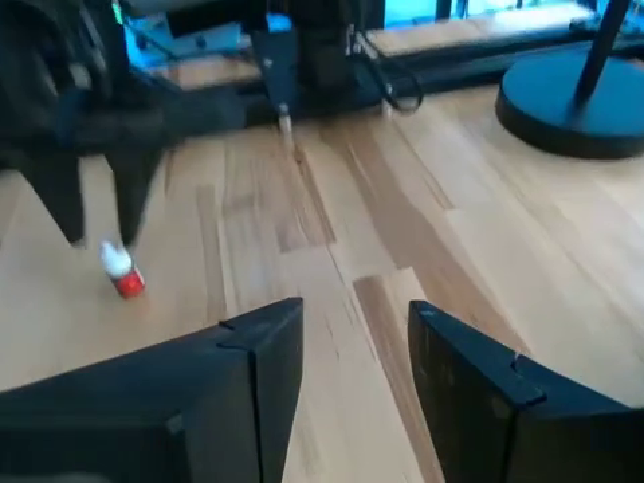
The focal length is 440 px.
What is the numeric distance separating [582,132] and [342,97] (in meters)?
0.22

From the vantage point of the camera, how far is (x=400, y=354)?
0.26m

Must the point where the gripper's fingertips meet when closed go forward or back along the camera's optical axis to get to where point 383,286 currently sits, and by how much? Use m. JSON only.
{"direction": "forward", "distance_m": 0.188}

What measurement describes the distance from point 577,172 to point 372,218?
0.18m

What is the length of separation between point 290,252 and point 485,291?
13.8 cm

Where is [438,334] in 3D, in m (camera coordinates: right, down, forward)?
(0.022, 0.018, 0.084)

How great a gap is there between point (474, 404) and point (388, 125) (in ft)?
1.29

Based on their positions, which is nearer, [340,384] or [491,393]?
[491,393]

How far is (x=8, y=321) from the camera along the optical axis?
0.967ft

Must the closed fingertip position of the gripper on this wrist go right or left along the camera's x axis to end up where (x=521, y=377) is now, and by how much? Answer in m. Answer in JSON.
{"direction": "right", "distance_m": 0.021}

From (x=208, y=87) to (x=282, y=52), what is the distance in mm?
96

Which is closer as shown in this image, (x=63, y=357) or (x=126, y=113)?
(x=126, y=113)

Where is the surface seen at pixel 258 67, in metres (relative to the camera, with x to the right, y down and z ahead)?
(-0.073, -0.198, 0.498)

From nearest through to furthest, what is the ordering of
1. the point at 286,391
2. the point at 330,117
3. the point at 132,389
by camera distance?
the point at 132,389 → the point at 286,391 → the point at 330,117

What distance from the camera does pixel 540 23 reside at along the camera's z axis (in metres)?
0.55

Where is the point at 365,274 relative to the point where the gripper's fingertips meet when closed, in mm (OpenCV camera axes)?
(20, 4, 197)

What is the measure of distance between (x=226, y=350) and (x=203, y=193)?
0.33 m

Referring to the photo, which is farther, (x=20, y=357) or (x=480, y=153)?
(x=480, y=153)

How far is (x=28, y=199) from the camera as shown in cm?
38.7

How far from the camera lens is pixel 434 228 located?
332 millimetres

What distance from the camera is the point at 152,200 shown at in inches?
14.76

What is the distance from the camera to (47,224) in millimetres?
362

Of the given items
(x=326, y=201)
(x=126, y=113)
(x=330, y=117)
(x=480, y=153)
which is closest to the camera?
(x=126, y=113)

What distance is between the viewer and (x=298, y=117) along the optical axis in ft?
1.45

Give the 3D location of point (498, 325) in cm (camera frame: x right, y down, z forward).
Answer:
(11.0, 5.2, 27.1)

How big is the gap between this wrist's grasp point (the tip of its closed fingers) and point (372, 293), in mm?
187

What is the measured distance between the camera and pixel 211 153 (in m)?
0.42
